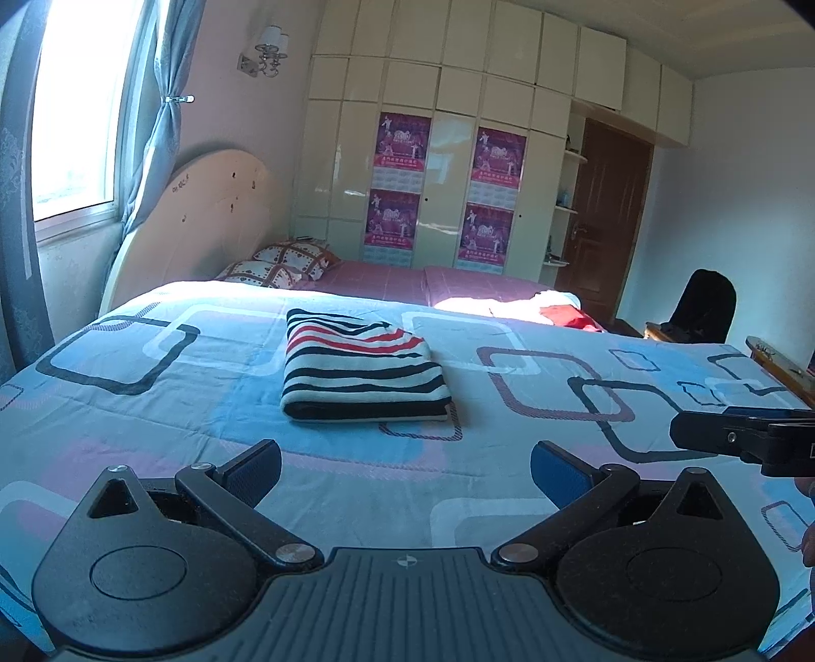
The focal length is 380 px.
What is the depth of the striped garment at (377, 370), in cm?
53.2
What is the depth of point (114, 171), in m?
0.851
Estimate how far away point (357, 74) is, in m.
2.275
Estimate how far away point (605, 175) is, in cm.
306.6
